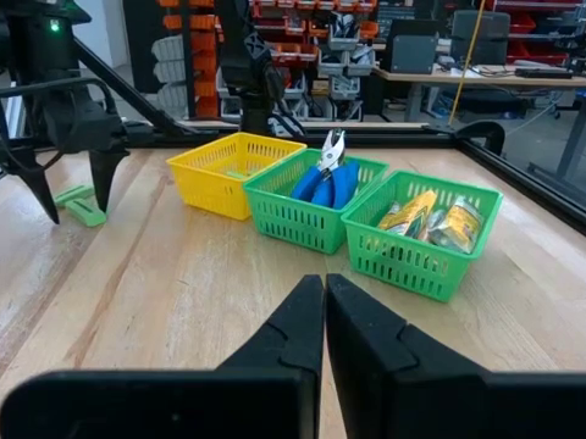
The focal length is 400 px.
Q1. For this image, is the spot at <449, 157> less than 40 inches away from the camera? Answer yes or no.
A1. Yes.

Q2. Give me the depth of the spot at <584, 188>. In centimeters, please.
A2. Roughly 279.5 centimeters.

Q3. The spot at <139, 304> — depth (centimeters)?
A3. Looks like 31.8 centimeters.

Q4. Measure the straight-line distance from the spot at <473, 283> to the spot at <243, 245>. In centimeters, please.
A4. I get 22.1 centimeters.

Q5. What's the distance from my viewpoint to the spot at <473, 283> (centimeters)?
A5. About 36.1 centimeters from the camera.

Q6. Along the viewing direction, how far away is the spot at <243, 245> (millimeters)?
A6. 404 millimeters.

